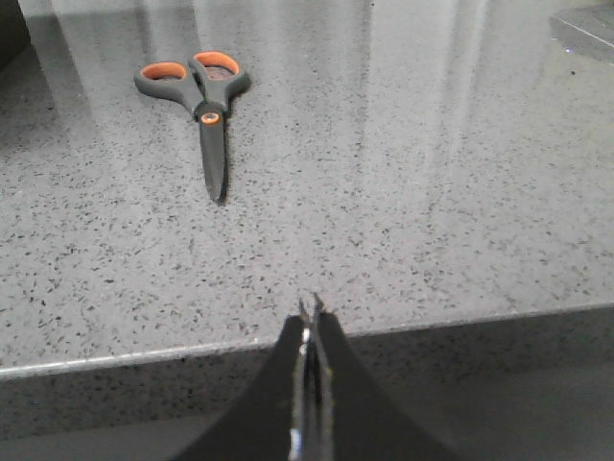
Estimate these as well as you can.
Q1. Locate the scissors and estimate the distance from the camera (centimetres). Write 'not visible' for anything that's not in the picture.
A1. column 200, row 91, 31.7 cm

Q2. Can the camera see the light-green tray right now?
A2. no

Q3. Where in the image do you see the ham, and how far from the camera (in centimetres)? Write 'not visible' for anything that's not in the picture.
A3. not visible

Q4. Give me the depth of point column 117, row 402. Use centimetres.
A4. 16.7 cm

